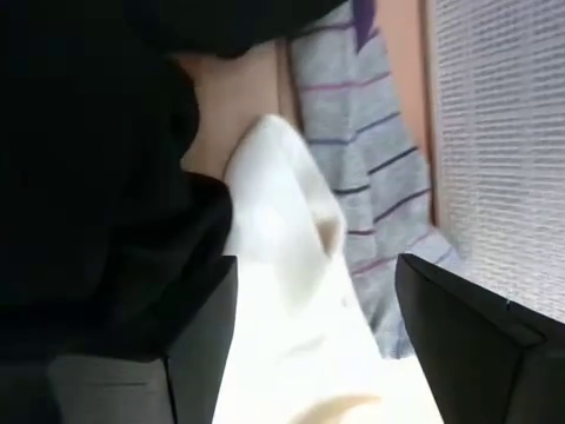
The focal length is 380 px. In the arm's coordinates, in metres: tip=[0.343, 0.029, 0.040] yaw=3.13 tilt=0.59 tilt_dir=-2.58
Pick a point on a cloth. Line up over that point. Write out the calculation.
Cloth: pixel (369, 158)
Going straight down, the gripper lands at: (262, 255)
Gap right in the picture ≈ 0.062 m
Gap up in the picture ≈ 0.041 m
Picture right, in the arm's axes = (cos(yaw), sin(yaw)) = (cos(3.13), sin(3.13)) = (-1.000, 0.012)
Picture up, in the arm's axes = (-sin(yaw), cos(yaw)) = (-0.012, -1.000)
Move = gap right × picture right + gap up × picture up = 0.062 × (-1.000, 0.012) + 0.041 × (-0.012, -1.000) = (-0.062, -0.040) m
Target = tip + move = (0.343, 0.029) + (-0.062, -0.040) = (0.281, -0.011) m
Length of the move = √((-0.062)² + (-0.040)²) = 0.074 m
Lined up already (within 0.02 m)? 0.074 ≥ 0.02, so no
